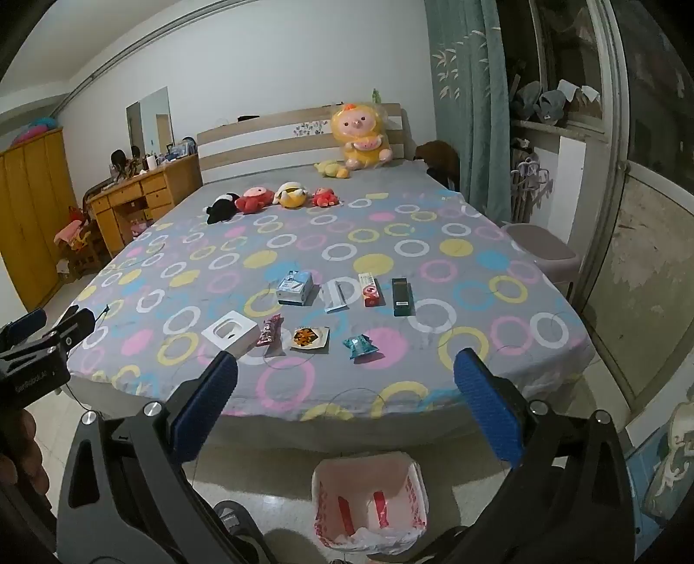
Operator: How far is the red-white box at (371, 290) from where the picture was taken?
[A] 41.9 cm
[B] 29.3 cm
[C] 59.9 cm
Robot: C
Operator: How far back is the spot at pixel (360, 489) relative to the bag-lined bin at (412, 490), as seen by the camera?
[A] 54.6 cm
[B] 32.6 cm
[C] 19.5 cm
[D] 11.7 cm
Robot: D
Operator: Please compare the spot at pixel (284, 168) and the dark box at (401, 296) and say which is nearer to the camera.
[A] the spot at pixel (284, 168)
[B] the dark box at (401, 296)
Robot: B
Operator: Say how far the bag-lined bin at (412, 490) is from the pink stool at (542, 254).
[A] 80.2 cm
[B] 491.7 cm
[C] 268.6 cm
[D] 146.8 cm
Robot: A
